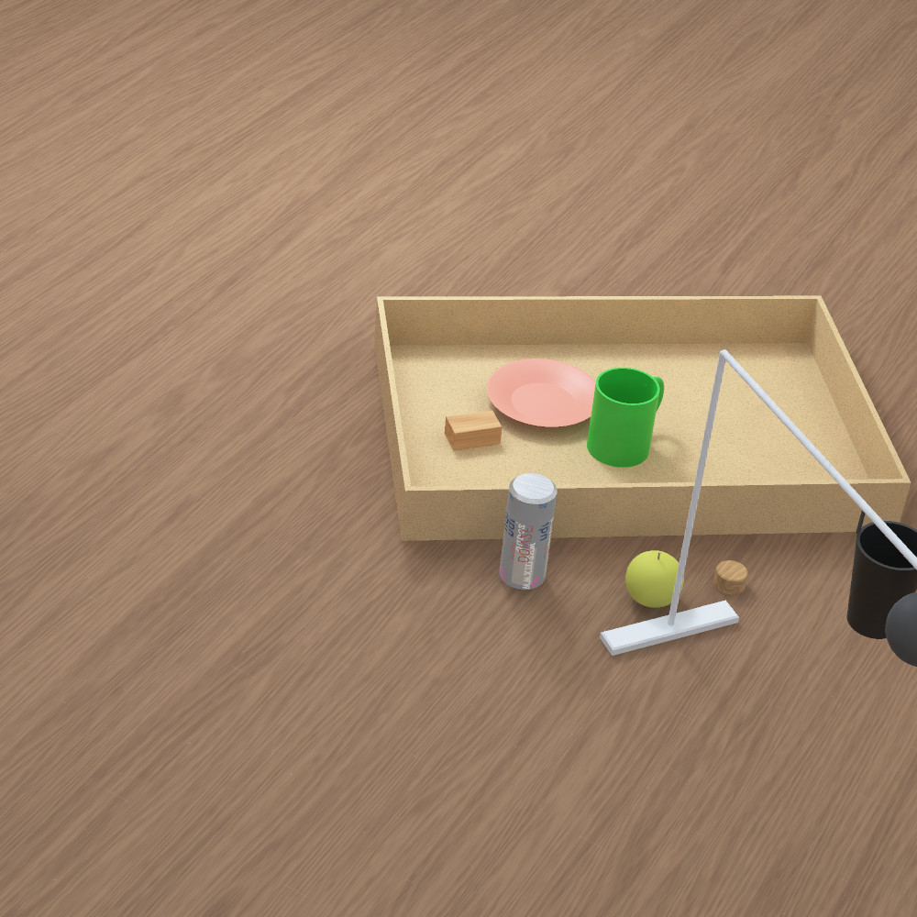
Q1. How far is the cup at column 879, row 577 from me, looking through this camera? Use feet. Just the number.
A1. 5.5

Q2. Quick check: how far is the can at column 527, row 531 from the mug at column 624, row 416? Use feet. Just the number.
A2. 0.9

Q3. Measure how far the cup at column 879, row 577 and the cylinder at column 730, row 577 are from each other. Use feet. Just the number.
A3. 1.5

Q4. How about the mug at column 624, row 416, does it exceed 0.4 feet across?
A4. no

